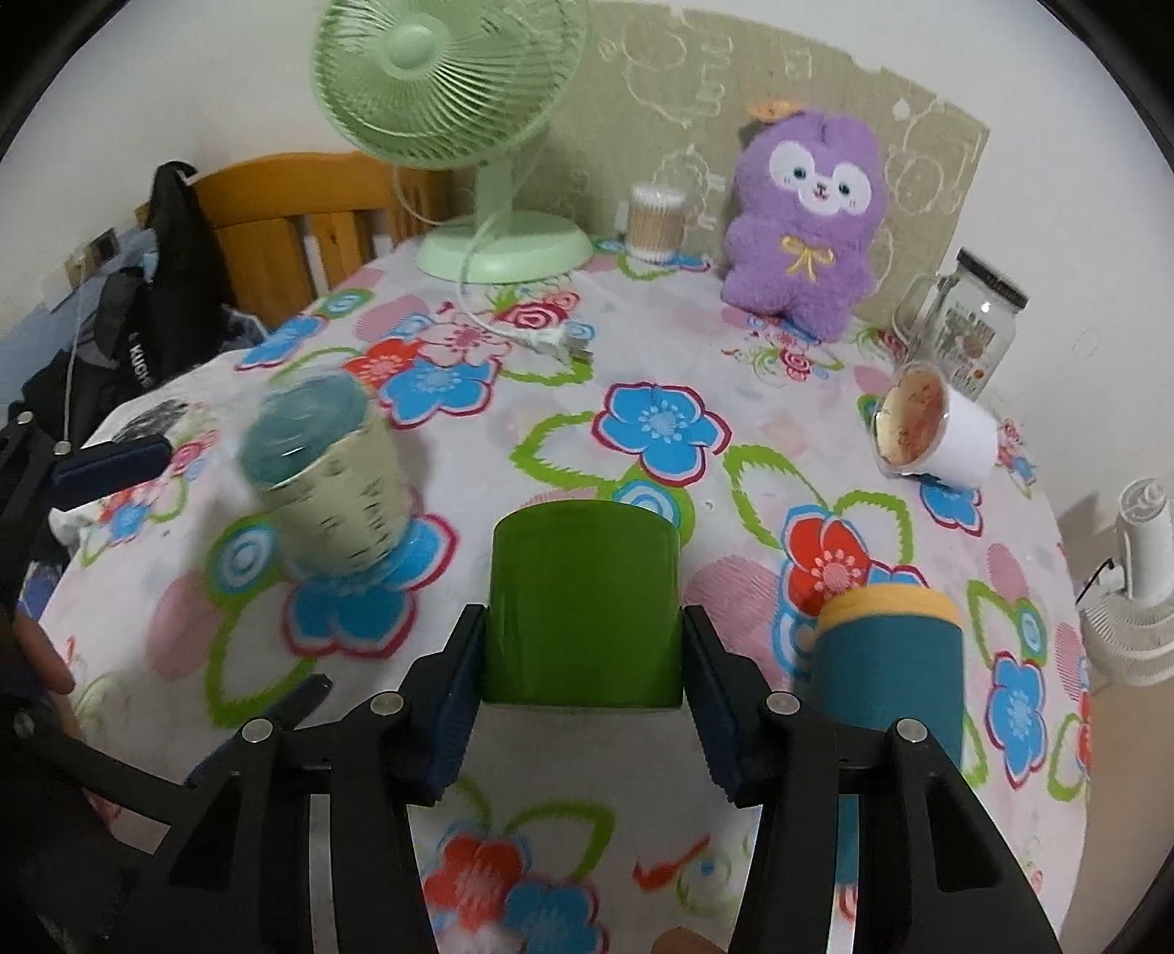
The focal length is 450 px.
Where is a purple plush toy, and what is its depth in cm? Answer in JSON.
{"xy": [808, 183], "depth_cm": 26.5}
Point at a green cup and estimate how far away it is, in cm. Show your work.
Pixel: (585, 601)
Edge pixels: (582, 500), (582, 707)
Size in pixels = 707 - 500 = 207 px
Real size ~ 4.6 cm
Distance = focal length * real size / size in pixels = 450 * 4.6 / 207 = 10.0 cm
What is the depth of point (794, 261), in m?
0.301
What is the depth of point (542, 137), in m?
0.367
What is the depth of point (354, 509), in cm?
15.4
